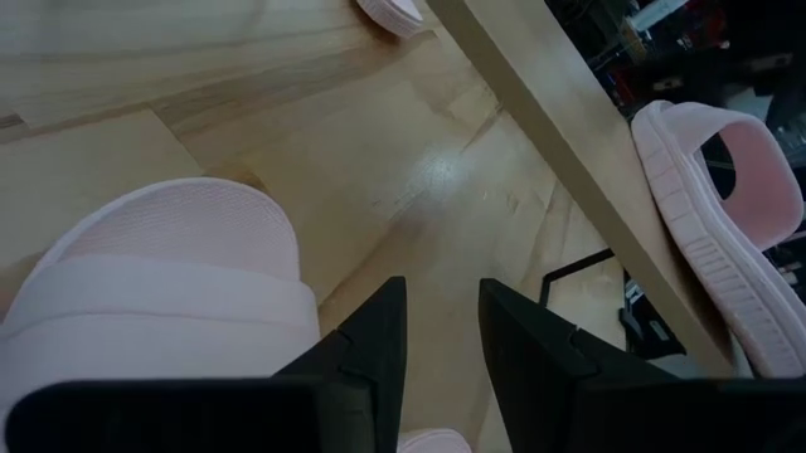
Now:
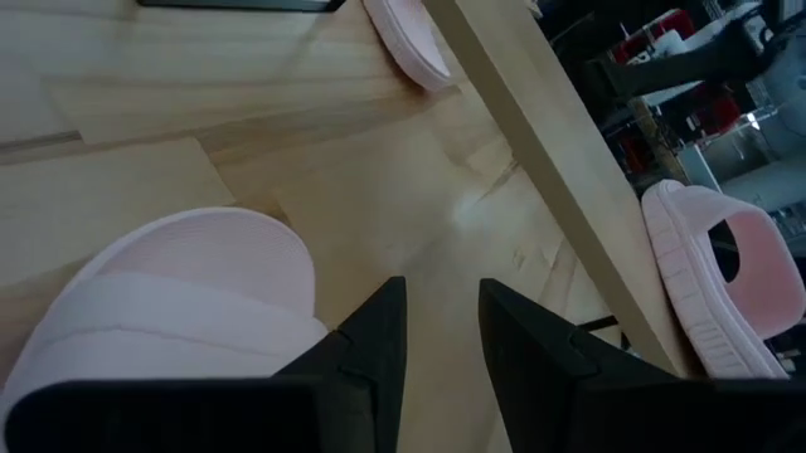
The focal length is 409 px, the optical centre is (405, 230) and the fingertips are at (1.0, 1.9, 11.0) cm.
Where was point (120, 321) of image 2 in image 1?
[93, 305]
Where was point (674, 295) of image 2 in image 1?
[668, 216]
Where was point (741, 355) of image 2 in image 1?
[738, 268]
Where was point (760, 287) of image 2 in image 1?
[756, 199]
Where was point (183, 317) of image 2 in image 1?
[158, 294]
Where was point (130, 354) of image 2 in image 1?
[108, 335]
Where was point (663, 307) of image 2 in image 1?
[658, 231]
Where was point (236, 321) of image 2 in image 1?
[215, 292]
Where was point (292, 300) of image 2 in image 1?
[276, 267]
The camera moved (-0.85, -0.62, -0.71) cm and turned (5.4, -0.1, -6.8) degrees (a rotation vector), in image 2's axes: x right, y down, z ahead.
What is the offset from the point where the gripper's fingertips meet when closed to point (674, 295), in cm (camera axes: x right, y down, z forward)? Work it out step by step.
In image 1: (668, 216)
Lens distortion: small
Without the rotation = (668, 216) rotated by (-5.4, 0.1, 6.8) degrees = (668, 286)
Disparity in y = 286 - 295 = -9 px, too small to triangulate
Depth ≈ 23.2 cm
Right of the camera = (x - centre x) * depth / focal length = (674 - 405) * 23.2 / 409 = 15.3 cm
Down from the camera = (y - centre y) * depth / focal length = (295 - 230) * 23.2 / 409 = 3.7 cm
Offset = (right, down, depth) - fingertips = (15.3, 3.7, 23.2) - (1.0, 1.9, 11.0) = (14.3, 1.8, 12.2) cm
Between the fingers? no
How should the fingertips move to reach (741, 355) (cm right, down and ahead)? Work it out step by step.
In image 1: (738, 268)
Lens distortion: small
Without the rotation = (738, 268) rotated by (-5.4, 0.1, 6.8) degrees = (736, 348)
Disparity in y = 348 - 355 = -7 px, too small to triangulate
Depth ≈ 19.6 cm
Right of the camera ≈ 16.3 cm
Down from the camera ≈ 6.1 cm
Offset = (right, down, depth) - fingertips = (16.3, 6.1, 19.6) - (1.0, 1.9, 11.0) = (15.3, 4.2, 8.6) cm
Between the fingers? no
